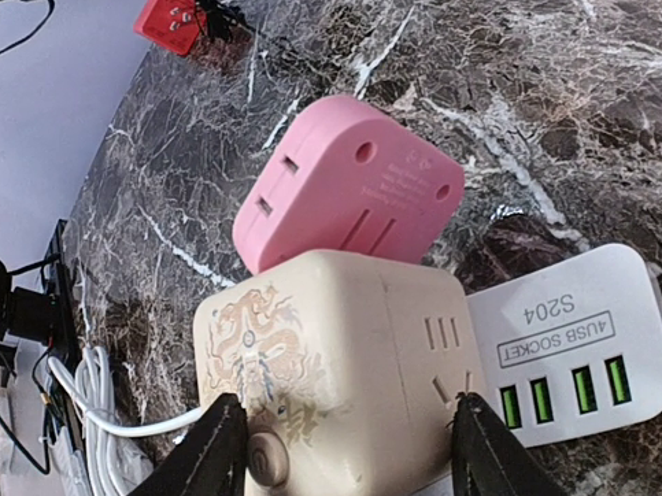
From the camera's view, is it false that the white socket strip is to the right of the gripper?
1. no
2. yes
1
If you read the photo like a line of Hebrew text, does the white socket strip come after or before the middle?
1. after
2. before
2
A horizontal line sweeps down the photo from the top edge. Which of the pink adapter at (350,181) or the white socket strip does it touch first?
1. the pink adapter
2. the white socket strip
1
